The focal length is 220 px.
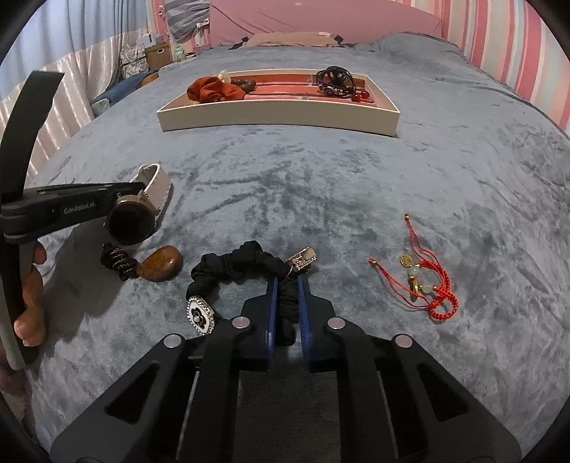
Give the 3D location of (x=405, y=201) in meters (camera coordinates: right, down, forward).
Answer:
(0.102, -0.021, 0.165)

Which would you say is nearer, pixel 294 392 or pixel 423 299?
pixel 294 392

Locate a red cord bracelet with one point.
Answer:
(424, 281)

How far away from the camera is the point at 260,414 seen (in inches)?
3.06

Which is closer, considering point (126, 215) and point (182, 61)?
point (126, 215)

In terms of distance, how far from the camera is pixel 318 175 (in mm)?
182

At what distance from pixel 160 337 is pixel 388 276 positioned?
14.4 centimetres

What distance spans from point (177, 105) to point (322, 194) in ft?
0.975

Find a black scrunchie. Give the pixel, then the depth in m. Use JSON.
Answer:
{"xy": [246, 265], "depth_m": 0.120}

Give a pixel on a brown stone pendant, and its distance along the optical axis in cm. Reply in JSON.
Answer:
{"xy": [160, 264], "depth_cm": 12.4}

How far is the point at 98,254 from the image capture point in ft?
0.457

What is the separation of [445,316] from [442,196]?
120mm

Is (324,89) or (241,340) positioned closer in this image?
(241,340)

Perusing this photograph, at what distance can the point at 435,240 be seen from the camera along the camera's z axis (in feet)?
0.462

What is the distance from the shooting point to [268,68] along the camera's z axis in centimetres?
52.6

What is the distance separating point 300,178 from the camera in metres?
0.179

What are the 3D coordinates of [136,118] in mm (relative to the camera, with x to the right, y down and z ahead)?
(-309, -225, 342)

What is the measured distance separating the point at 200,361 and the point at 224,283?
0.207 ft

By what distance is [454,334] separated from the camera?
9.7 cm

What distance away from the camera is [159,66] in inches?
55.86
